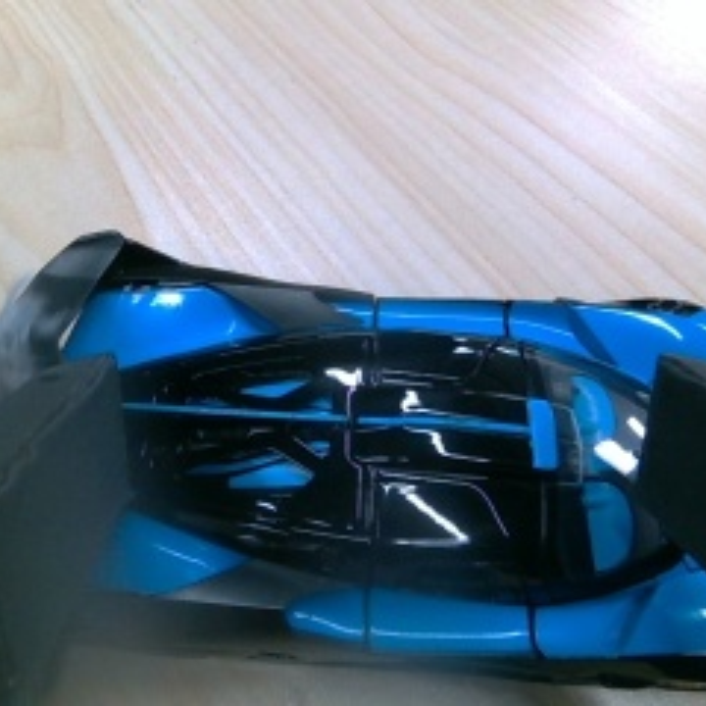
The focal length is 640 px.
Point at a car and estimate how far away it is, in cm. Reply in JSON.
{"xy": [383, 516], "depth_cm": 9.4}
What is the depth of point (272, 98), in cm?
18.5
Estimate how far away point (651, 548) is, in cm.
9.9
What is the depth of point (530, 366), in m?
0.106
